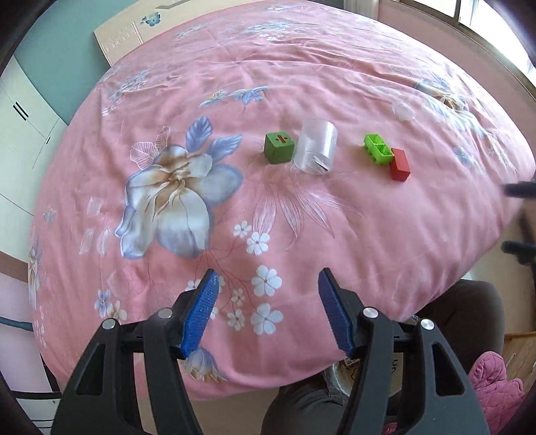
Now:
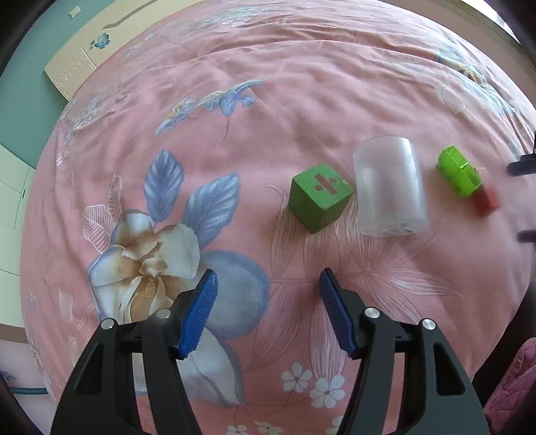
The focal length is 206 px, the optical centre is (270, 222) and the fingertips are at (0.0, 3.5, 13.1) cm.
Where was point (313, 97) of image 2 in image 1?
[298, 101]
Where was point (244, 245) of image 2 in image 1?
[235, 162]
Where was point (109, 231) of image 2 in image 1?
[153, 156]
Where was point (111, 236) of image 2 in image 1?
[154, 159]
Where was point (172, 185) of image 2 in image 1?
[204, 135]
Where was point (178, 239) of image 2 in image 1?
[201, 160]
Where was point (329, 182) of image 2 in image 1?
[283, 138]
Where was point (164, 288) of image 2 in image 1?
[185, 183]
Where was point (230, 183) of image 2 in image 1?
[237, 138]
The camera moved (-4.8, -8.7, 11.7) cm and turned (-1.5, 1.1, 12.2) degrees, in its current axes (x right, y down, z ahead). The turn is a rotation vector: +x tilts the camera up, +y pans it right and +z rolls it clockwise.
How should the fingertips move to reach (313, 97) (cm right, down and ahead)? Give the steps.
In image 1: (298, 101)
Lens distortion: too large to triangulate
Estimated depth ~ 18.0 cm
Right of the camera ~ 4.5 cm
Down from the camera ~ -12.9 cm
Offset = (right, down, depth) - fingertips = (4.5, -12.9, 18.0) - (0.0, 3.5, 13.1) = (4.5, -16.4, 4.9) cm
Between the fingers? no
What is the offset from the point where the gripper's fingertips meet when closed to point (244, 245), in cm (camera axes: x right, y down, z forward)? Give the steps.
In image 1: (235, 162)
Lens distortion: small
Without the rotation = (235, 162) rotated by (1.5, -1.1, -12.2) degrees = (218, 165)
Disparity in y = 165 - 245 = -80 px
Pixels from centre = 165 - 222 = -57 px
Depth = (focal length * move down - pixels from centre * move ahead) / disparity = (206 * (-8.7) - (-57) * 11.7) / (-80) = (-1792.2 - (-666.9)) / (-80) = -1125.3 / (-80) = 14.1 cm
Right of the camera = (x - centre x) * depth / focal length = (244 - 270) * 14.1 / 206 = -1.8 cm
Down from the camera = (y - centre y) * depth / focal length = (245 - 222) * 14.1 / 206 = 1.6 cm
Offset = (right, down, depth) - fingertips = (-1.8, 1.6, 14.1) - (0.0, 3.5, 13.1) = (-1.8, -1.9, 1.0) cm
Between the fingers? maybe
